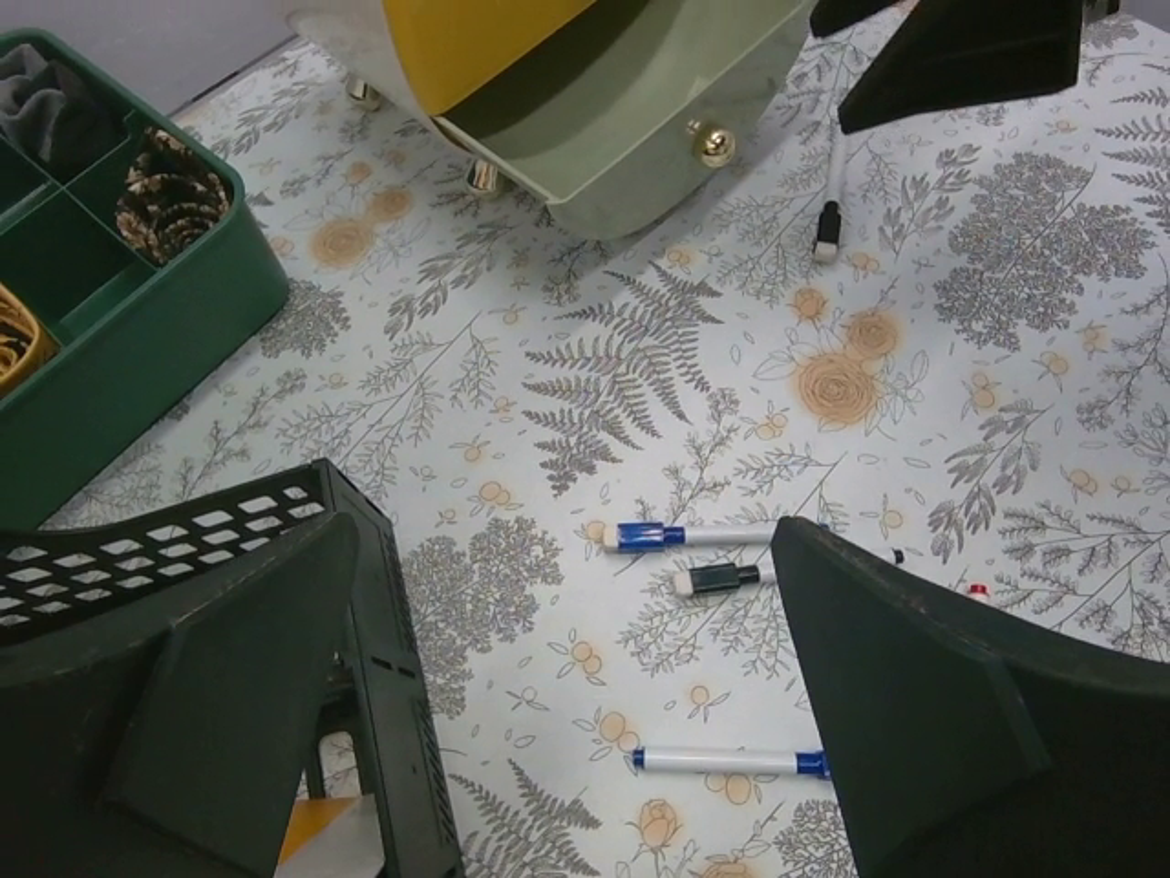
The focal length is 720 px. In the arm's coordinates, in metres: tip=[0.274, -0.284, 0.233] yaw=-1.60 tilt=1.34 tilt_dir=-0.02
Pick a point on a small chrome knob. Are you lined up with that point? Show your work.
Small chrome knob: pixel (713, 141)
Going straight down, the gripper lands at: (588, 681)
Offset right in the image ≈ 0.072 m
Offset up in the image ≈ 0.270 m
Image right, in the arm's axes = (cos(yaw), sin(yaw)) = (cos(-1.60), sin(-1.60)) = (-0.029, -1.000)
Image up, in the arm's axes = (-sin(yaw), cos(yaw)) = (1.000, -0.029)
Move = offset right × image right + offset up × image up = 0.072 × (-0.029, -1.000) + 0.270 × (1.000, -0.029) = (0.268, -0.080) m
Target = tip + move = (0.274, -0.284) + (0.268, -0.080) = (0.542, -0.364) m
Distance to move = √(0.268² + (-0.080)²) = 0.280 m
Lined up (within 0.02 m)? 0.280 ≥ 0.02, so no
